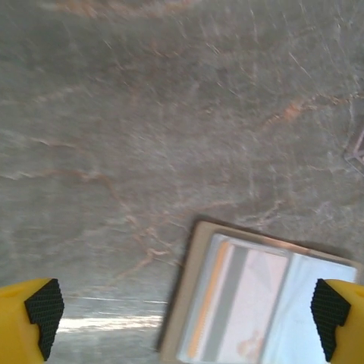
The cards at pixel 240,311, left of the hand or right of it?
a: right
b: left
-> a
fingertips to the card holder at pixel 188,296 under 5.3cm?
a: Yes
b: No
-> b
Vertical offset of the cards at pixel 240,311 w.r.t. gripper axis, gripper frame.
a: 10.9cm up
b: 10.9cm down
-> b
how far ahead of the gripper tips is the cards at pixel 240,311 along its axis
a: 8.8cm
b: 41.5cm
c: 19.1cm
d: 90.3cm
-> a
